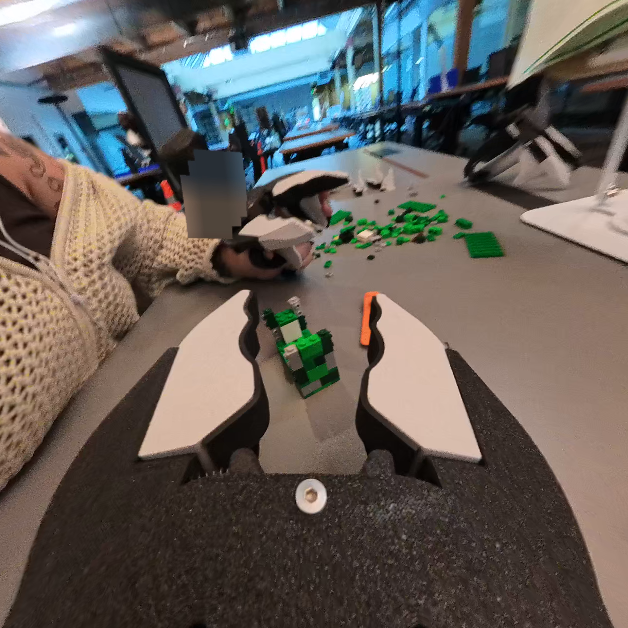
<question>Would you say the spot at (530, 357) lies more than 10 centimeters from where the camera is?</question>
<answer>yep</answer>
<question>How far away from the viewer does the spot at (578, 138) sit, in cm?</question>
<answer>326.3</answer>
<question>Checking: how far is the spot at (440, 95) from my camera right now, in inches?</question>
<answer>113.1</answer>
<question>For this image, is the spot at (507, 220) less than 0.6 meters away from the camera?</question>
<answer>yep</answer>
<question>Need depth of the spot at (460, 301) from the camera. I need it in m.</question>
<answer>0.257</answer>
